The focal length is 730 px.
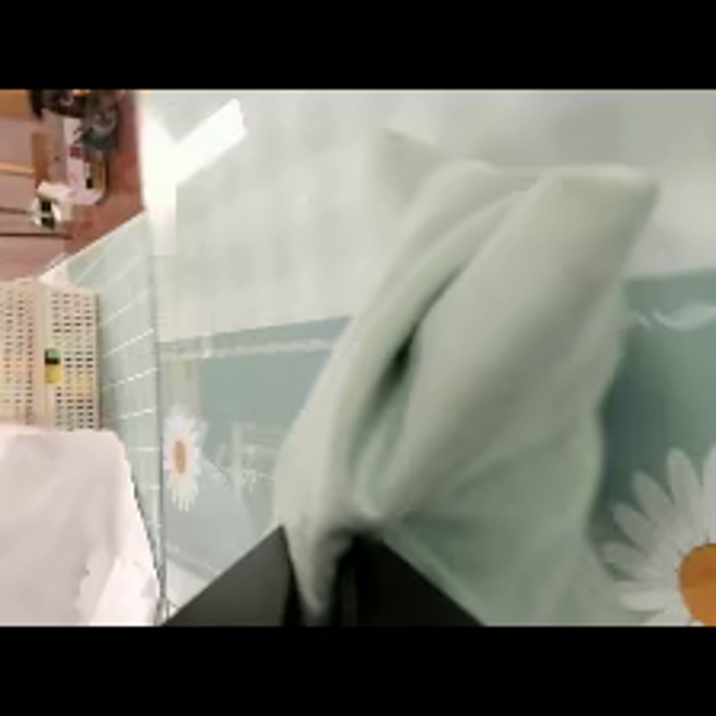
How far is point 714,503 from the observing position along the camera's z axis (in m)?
0.300

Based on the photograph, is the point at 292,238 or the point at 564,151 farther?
the point at 292,238

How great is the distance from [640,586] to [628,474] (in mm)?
49

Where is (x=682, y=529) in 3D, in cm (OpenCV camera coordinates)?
(15.7, 5.5, 31.1)

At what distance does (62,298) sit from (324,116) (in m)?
0.782

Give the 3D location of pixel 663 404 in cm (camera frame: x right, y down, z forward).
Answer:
(15.2, 0.3, 31.7)

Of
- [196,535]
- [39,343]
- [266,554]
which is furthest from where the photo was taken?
[39,343]

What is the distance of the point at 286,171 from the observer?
596mm

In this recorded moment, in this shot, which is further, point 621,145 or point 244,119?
point 244,119

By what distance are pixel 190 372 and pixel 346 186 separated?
338 mm

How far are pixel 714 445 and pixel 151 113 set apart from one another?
75.3 cm

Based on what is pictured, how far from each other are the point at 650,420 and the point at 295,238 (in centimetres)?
33.5

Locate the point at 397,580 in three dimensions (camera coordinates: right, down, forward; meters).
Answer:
(0.018, 0.038, 0.153)

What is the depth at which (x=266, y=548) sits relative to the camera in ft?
0.555

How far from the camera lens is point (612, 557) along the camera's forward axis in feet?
1.109

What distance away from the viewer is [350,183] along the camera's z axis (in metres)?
0.516

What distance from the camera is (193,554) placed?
803 mm

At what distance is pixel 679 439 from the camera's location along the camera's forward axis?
31.1 centimetres

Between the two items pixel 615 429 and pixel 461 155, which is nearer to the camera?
pixel 615 429

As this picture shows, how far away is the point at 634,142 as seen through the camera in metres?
0.323

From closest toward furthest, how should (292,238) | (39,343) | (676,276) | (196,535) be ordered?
(676,276), (292,238), (196,535), (39,343)

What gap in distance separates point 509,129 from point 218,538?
494 mm

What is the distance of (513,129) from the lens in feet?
1.261
